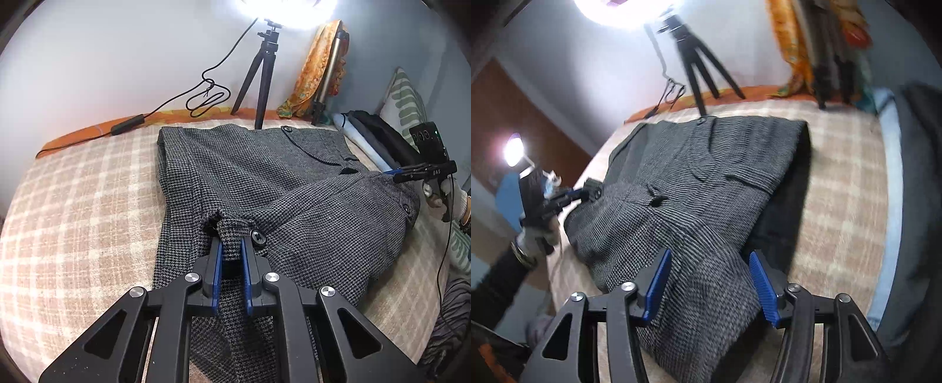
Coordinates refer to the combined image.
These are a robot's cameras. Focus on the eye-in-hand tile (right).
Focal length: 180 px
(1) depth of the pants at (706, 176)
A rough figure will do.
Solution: It's roughly 20 cm from the lens.
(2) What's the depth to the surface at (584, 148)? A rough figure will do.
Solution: 139 cm, roughly.
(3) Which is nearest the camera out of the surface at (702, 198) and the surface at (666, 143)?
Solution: The surface at (702, 198) is closer to the camera.
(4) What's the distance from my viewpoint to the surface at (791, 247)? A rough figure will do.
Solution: Approximately 13 cm.
